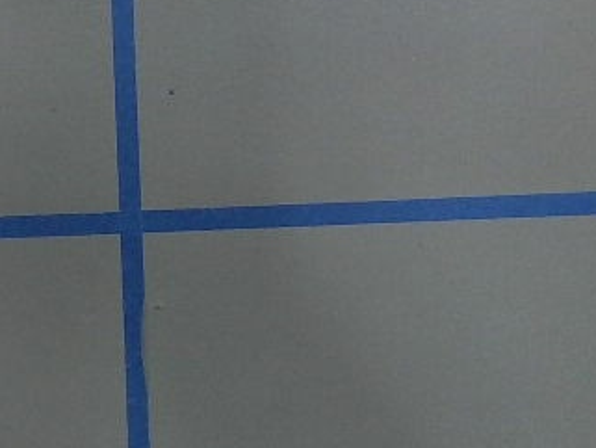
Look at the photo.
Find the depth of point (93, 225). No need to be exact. 39 cm
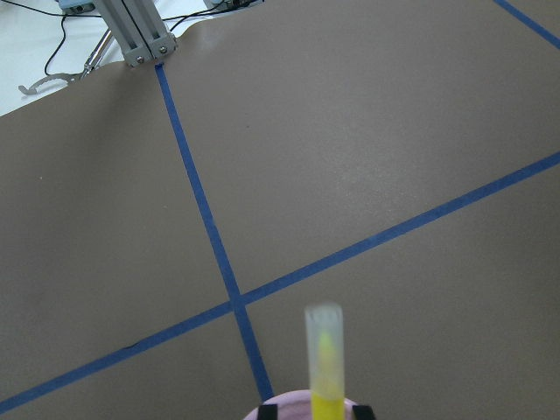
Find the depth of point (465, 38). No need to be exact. 44 cm
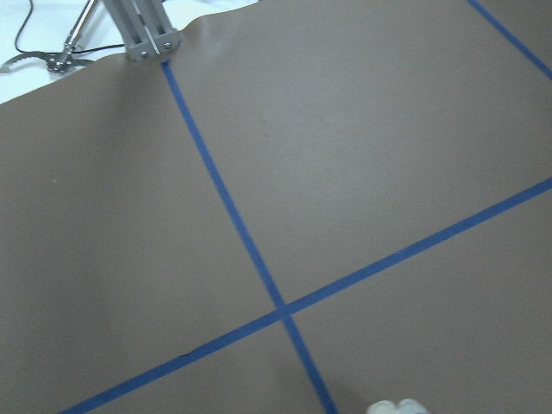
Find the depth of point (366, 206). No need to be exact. 41 cm
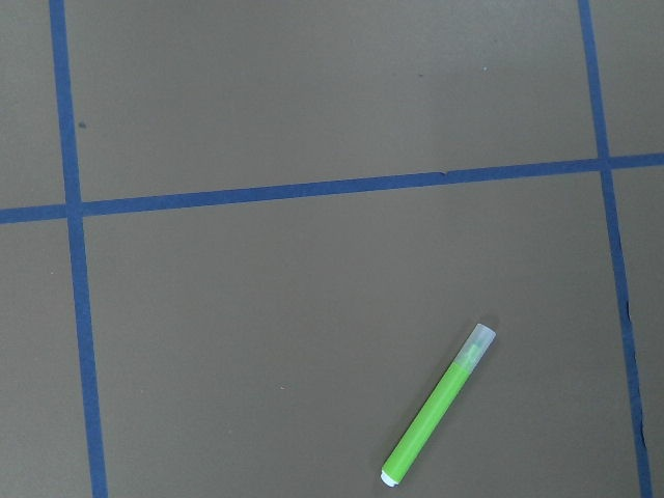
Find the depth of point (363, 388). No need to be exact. 36 cm
